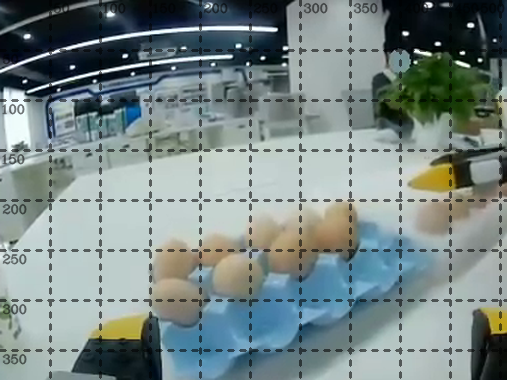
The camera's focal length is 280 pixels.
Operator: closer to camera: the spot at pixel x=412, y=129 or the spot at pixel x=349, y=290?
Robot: spot at pixel x=349, y=290
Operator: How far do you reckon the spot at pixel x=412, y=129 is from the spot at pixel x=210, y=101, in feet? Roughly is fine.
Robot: 17
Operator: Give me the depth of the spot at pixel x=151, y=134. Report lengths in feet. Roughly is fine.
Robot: 9
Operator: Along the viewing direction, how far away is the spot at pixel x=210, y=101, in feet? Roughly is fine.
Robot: 18
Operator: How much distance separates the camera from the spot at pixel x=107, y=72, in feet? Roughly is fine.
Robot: 16
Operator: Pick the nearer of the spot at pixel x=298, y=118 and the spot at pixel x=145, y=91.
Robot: spot at pixel x=298, y=118
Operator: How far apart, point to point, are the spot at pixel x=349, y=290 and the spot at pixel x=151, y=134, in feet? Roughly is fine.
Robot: 9
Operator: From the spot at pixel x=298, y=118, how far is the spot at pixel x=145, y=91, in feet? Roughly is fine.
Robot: 12
